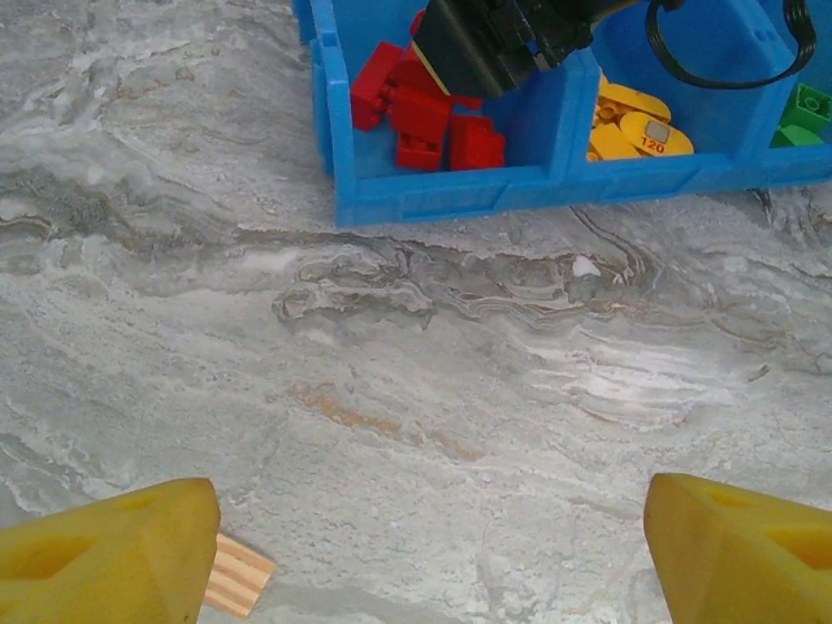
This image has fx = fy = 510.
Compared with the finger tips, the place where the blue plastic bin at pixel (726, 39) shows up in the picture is higher.
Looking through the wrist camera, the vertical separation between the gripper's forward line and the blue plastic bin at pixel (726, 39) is 9.3 cm up.
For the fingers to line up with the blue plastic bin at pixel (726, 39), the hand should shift 21.5 cm to the right.
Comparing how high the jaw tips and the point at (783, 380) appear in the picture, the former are lower.
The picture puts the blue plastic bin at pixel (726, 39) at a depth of 36.5 cm.
